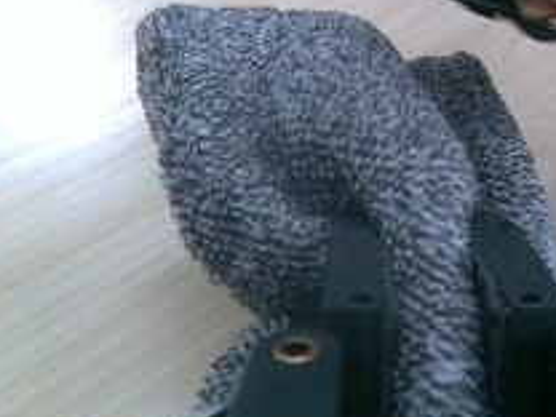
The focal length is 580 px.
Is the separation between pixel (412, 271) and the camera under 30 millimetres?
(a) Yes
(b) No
(b) No
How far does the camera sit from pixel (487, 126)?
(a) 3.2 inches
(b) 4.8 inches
(b) 4.8 inches
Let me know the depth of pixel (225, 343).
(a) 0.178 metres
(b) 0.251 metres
(a) 0.178 metres
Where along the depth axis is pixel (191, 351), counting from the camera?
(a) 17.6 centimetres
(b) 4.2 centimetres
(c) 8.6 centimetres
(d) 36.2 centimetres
(a) 17.6 centimetres
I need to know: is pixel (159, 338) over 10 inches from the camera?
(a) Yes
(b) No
(b) No
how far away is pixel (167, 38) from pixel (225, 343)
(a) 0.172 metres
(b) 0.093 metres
(b) 0.093 metres
